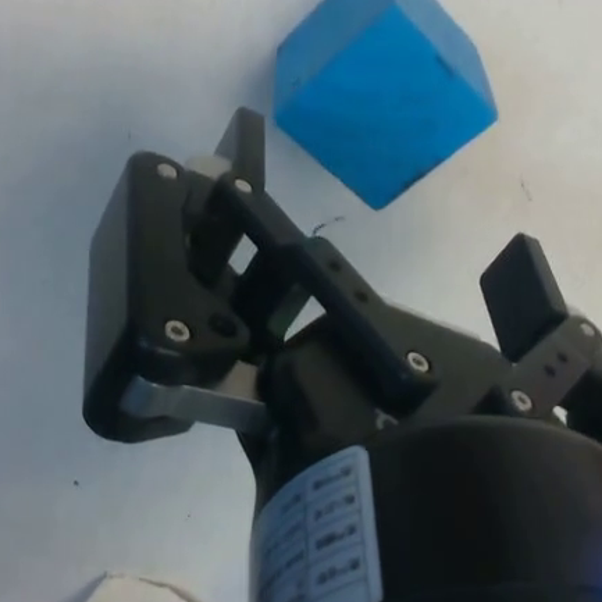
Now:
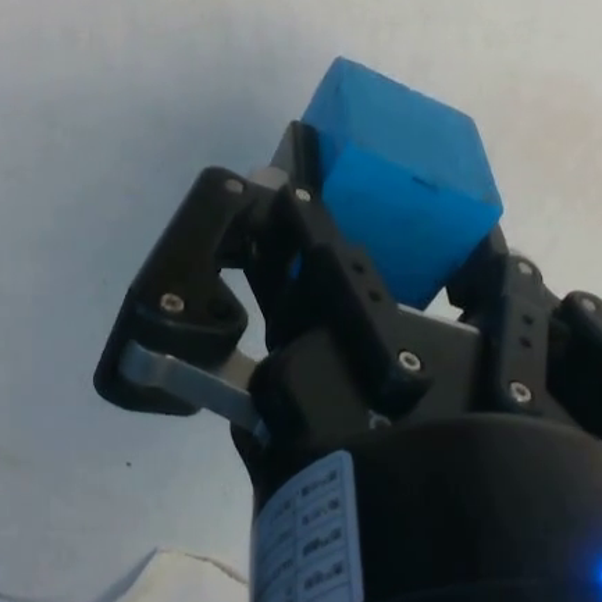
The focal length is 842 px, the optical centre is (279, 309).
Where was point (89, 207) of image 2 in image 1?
[35, 189]
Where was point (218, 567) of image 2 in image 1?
[179, 595]
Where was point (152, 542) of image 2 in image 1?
[101, 567]
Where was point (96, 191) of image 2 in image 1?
[44, 169]
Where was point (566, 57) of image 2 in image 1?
out of view
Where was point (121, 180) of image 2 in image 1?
[77, 156]
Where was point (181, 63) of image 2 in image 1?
[160, 9]
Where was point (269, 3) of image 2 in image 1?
out of view
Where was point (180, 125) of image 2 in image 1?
[155, 91]
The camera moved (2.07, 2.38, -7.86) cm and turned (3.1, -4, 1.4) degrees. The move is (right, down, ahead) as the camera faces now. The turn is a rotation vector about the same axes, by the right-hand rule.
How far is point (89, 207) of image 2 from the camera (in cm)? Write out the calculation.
Match in image 1: (35, 189)
Lens distortion: small
Without the rotation = (35, 189) rotated by (-3.1, 4, -1.4) degrees = (97, 242)
Parallax in y = 242 - 207 = 35 px
Pixels from centre = 242 - 309 = -67 px
Depth = (focal length × move down - pixels from centre × move ahead) / parallax = (842 × 2.38 - (-67) × (-7.86)) / 35 = (2003.96 - 526.62) / 35 = 1477.34 / 35 = 42.2 cm
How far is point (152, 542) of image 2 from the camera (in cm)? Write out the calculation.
Match in image 1: (101, 567)
Lens distortion: small
Without the rotation = (101, 567) rotated by (-3.1, 4, -1.4) degrees = (166, 618)
Parallax in y = 618 - 542 = 76 px
Pixels from centre = 618 - 309 = 309 px
Depth = (focal length × move down - pixels from centre × move ahead) / parallax = (842 × 2.38 - 309 × (-7.86)) / 76 = (2003.96 - (-2428.74)) / 76 = 4432.7 / 76 = 58.3 cm
